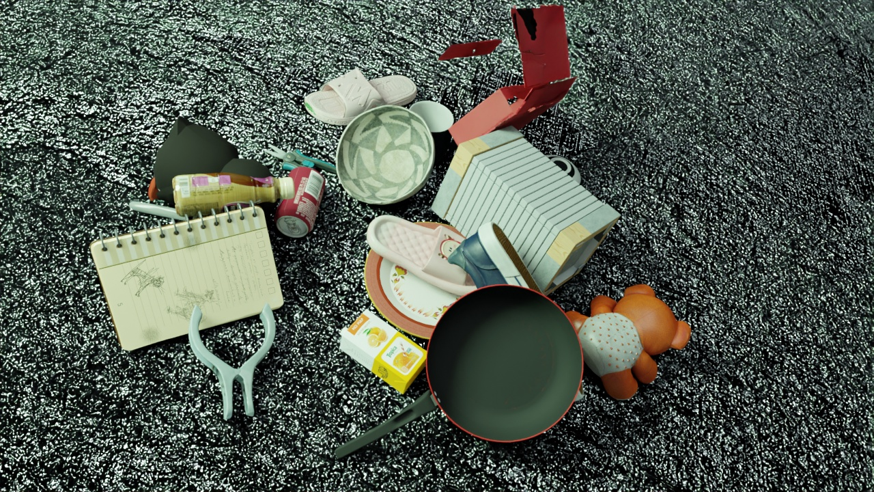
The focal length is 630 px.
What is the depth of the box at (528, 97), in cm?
110.2
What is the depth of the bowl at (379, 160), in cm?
110.4
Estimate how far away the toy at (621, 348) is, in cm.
99.1
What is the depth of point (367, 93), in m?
1.202
